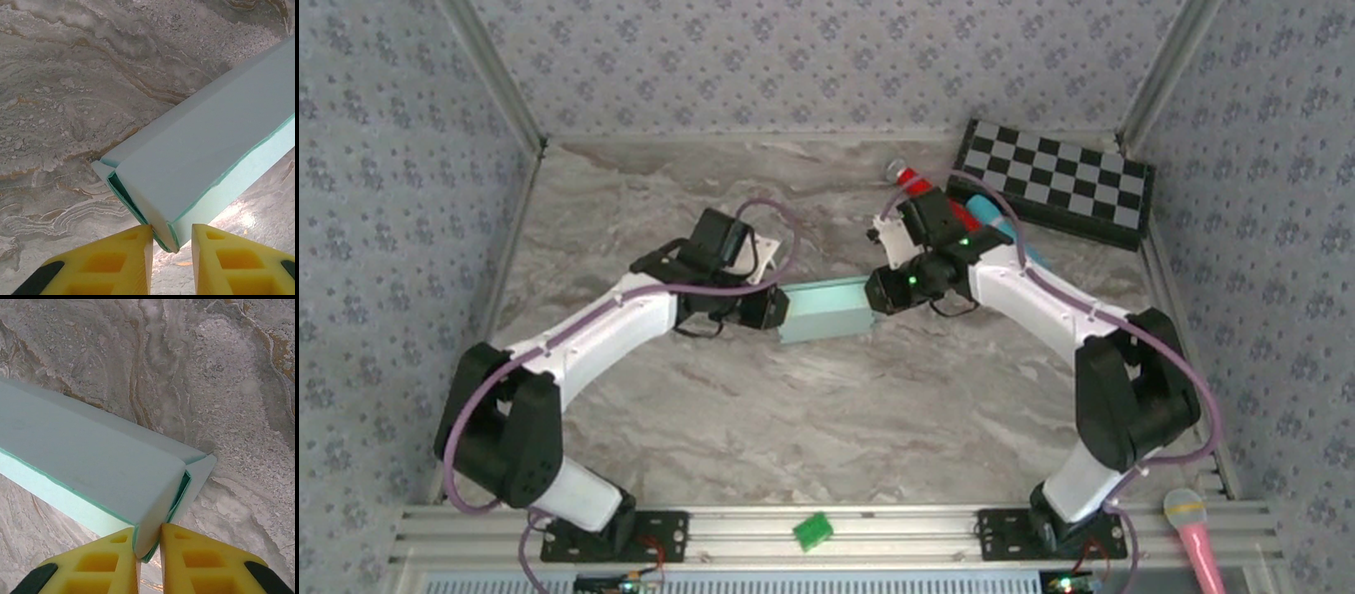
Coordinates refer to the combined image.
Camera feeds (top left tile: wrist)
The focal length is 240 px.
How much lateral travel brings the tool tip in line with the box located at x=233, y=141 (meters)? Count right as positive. +0.021
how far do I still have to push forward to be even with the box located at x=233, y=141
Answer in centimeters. 0.9
